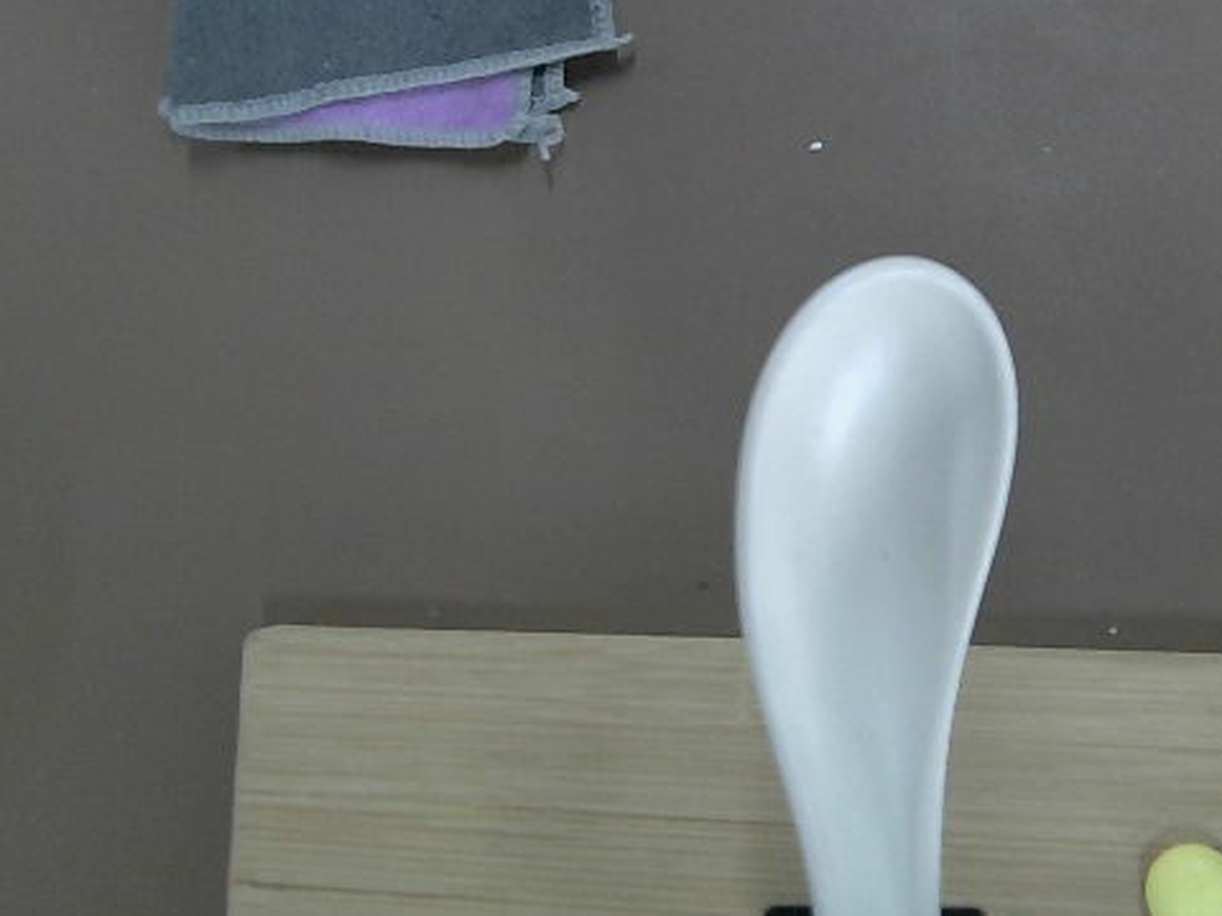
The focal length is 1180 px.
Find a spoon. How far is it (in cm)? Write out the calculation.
Location: (876, 470)
Endpoints: (808, 891), (907, 258)
Apparent size = sqrt((907 - 808)^2 + (891 - 258)^2) = 641 px
Real size ≈ 8.2 cm
Depth = focal length * real size / apparent size = 1180 * 8.2 / 641 = 15.1 cm
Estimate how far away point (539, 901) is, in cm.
29.3
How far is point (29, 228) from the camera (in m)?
0.35
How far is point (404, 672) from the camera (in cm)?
30.6
